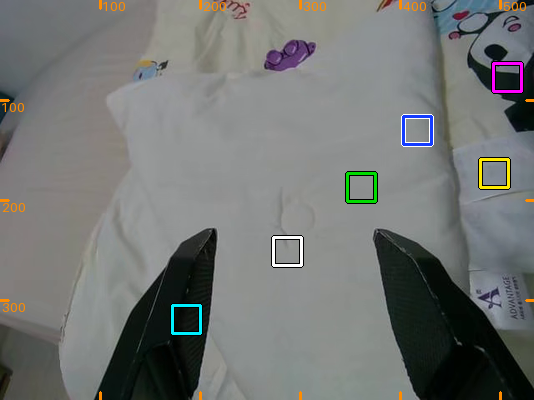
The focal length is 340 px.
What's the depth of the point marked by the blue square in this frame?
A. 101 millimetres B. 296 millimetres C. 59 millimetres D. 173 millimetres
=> B.
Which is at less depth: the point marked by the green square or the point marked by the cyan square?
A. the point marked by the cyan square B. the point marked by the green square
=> A.
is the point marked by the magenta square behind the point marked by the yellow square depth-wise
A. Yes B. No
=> A.
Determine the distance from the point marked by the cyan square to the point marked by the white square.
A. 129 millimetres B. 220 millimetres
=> B.
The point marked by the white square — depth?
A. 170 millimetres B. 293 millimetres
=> B.
